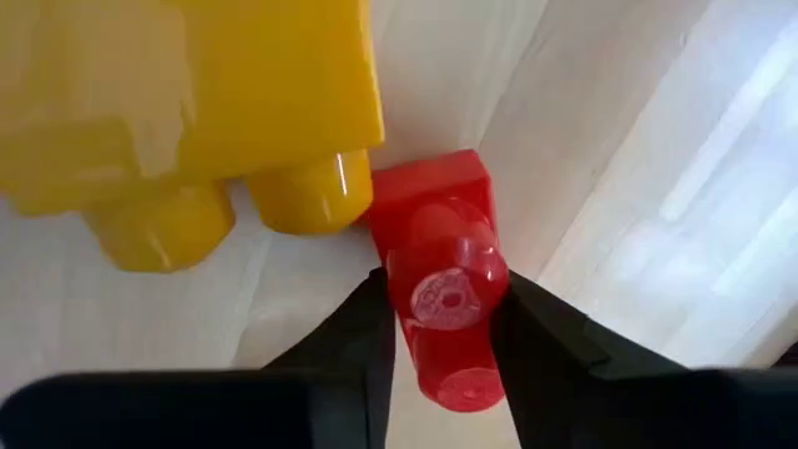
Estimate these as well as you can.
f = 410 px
[request] To move away from the small red block at pixel (443,293), should the gripper go up or down in the image?
[reply] Down.
[request] Looking at this shot, are the fingertips on the left side of the yellow block at pixel (188,100)? (yes/no)
[reply] No.
[request] Moving the yellow block at pixel (188,100) toward the small red block at pixel (443,293): is that a move to the left or to the right in this view?
[reply] Right.
[request] If a person carried the yellow block at pixel (188,100) to the small red block at pixel (443,293), would they be moving it farther from the camera or closer to the camera?
[reply] Farther.
